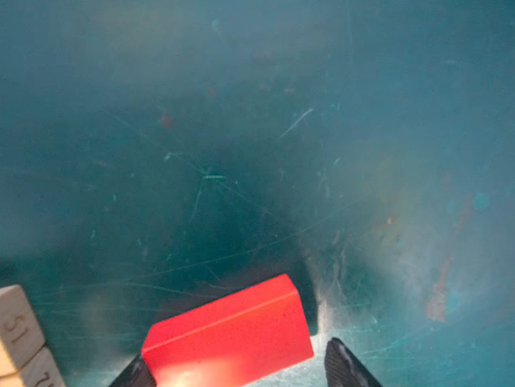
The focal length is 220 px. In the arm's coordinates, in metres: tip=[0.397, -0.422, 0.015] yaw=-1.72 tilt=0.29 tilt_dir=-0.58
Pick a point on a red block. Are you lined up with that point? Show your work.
Red block: at (210, 350)
Going straight down, the gripper lands at: (241, 346)
Offset right in the image ≈ -0.012 m
Offset up in the image ≈ 0.011 m
Image right, in the arm's axes = (cos(yaw), sin(yaw)) = (cos(-1.72), sin(-1.72)) = (-0.149, -0.989)
Image up, in the arm's axes = (-sin(yaw), cos(yaw)) = (0.989, -0.149)
Move = offset right × image right + offset up × image up = -0.012 × (-0.149, -0.989) + 0.011 × (0.989, -0.149) = (0.013, 0.010) m
New position = tip + move = (0.397, -0.422) + (0.013, 0.010) = (0.410, -0.412) m
Length of the move = √(0.013² + 0.010²) = 0.016 m
Lined up (within 0.02 m)? 0.016 < 0.02, so yes
